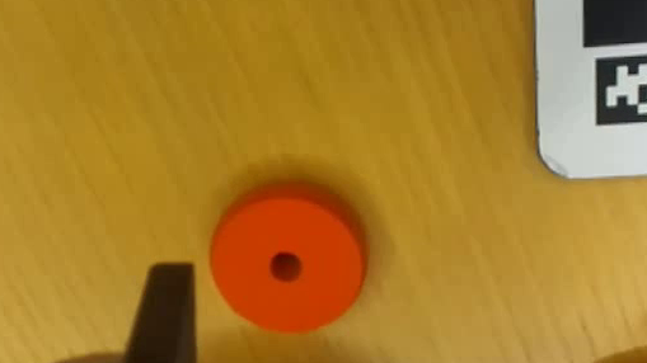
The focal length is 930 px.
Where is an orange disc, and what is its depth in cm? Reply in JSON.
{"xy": [287, 241], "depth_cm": 21.5}
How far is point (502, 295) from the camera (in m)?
0.23
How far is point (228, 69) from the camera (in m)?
0.21
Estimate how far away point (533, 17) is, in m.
0.20
